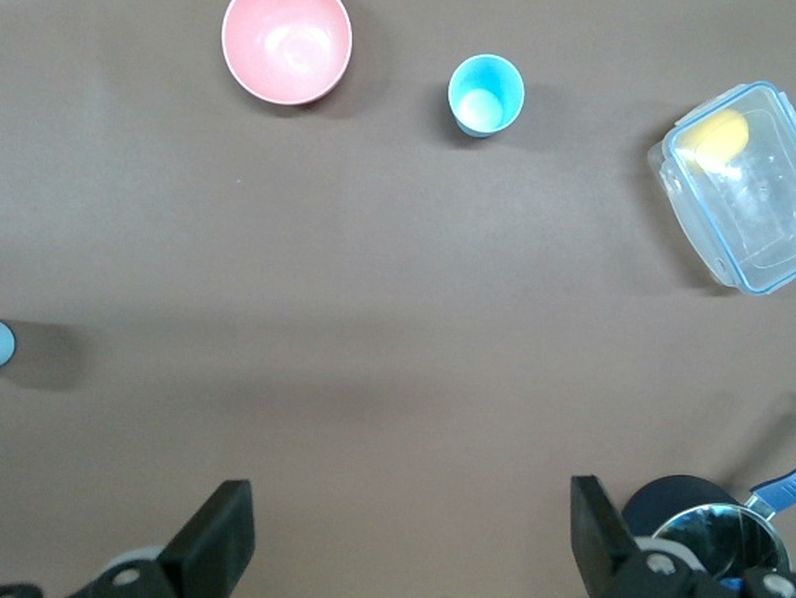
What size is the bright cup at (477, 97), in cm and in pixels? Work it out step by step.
Physical span ≈ 8.2 cm
Endpoints: (451, 111), (520, 76)
Apparent span = sqrt((520 - 451)^2 + (111 - 76)^2) = 77 px
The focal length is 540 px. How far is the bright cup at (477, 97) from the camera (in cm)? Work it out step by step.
Depth = focal length * physical span / apparent span = 540 * 8.2 / 77 = 57.5 cm
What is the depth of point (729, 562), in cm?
63.9
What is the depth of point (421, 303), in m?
0.636
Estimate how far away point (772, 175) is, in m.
0.599
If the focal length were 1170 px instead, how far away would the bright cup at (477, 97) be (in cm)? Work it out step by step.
Depth = focal length * physical span / apparent span = 1170 * 8.2 / 77 = 124.6 cm
